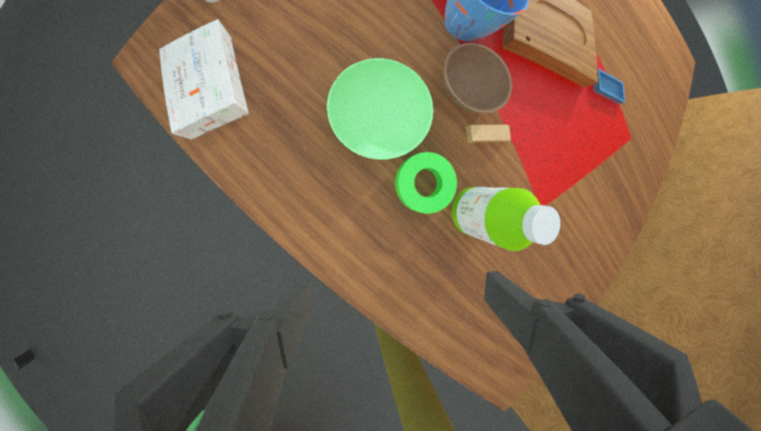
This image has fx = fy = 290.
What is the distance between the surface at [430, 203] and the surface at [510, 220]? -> 10.1 cm.
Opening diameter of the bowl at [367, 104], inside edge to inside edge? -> 10.6 cm.
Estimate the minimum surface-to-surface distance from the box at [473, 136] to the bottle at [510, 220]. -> 5.3 cm.
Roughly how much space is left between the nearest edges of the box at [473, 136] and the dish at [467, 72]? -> 1.4 cm.
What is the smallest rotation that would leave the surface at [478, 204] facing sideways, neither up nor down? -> 0 degrees.
